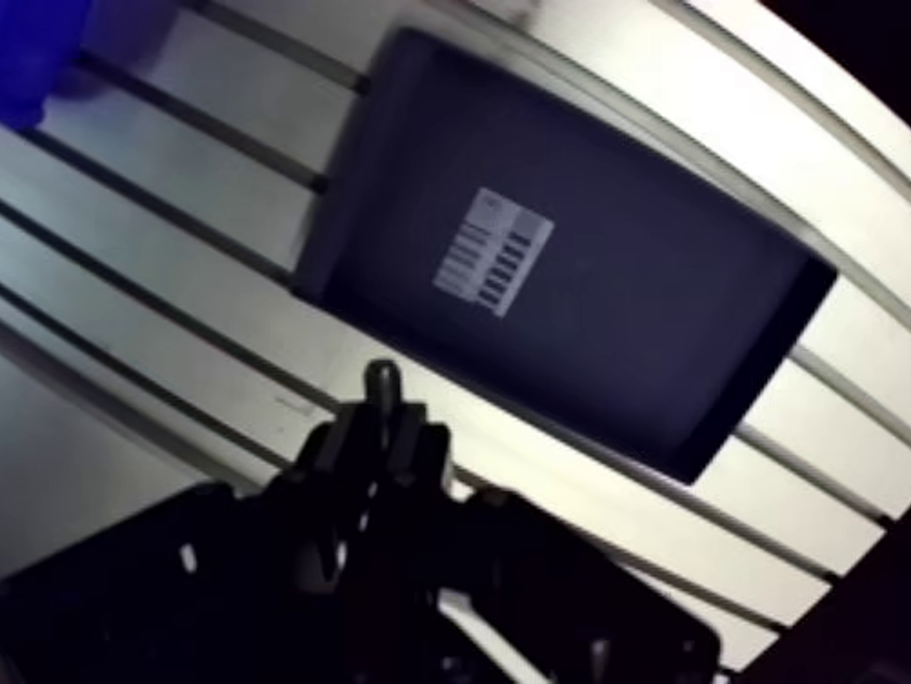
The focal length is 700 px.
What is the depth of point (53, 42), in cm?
24.9
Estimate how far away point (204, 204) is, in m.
0.307
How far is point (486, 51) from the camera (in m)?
0.276
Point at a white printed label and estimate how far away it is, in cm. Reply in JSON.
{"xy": [500, 235], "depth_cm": 30.3}
